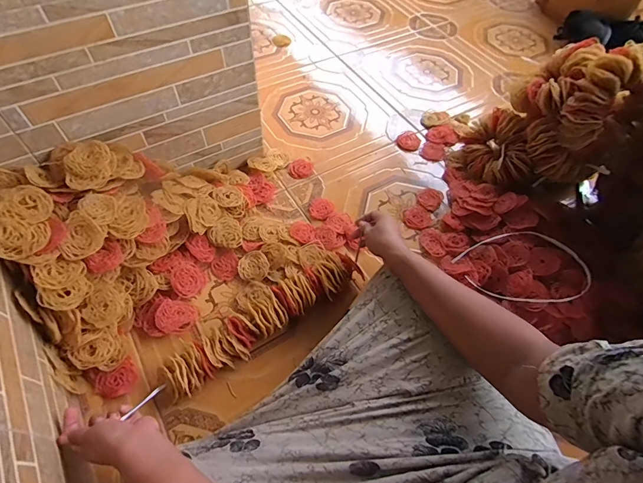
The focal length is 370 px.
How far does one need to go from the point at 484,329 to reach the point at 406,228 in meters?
0.353

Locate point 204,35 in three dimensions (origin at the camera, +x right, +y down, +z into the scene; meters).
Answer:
(-0.193, -0.339, 0.610)

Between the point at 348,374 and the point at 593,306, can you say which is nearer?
the point at 348,374

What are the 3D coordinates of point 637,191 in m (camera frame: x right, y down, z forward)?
(0.613, -0.097, 0.719)

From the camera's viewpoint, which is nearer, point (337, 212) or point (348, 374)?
point (348, 374)

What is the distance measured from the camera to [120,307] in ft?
1.971

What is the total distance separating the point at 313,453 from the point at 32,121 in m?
0.630

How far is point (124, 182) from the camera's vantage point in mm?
646

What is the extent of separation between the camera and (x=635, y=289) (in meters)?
0.689

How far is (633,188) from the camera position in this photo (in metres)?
0.726

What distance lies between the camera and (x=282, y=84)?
1077 mm

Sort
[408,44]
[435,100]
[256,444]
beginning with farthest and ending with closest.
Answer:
[408,44]
[435,100]
[256,444]

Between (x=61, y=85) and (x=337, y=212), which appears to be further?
(x=337, y=212)

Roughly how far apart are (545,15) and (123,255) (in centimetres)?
168.4

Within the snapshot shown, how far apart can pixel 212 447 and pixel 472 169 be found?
2.509 feet

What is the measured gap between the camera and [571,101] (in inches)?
26.75

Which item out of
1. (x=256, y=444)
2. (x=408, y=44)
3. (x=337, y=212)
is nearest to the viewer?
(x=256, y=444)

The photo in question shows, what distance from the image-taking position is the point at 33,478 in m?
0.404

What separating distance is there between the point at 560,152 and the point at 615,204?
0.181m

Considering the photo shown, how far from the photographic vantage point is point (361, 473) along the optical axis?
1.460 ft

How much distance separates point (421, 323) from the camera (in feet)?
1.762

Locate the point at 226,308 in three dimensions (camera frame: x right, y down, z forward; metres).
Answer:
(-0.175, 0.124, 0.687)

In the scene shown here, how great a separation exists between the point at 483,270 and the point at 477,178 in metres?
0.254
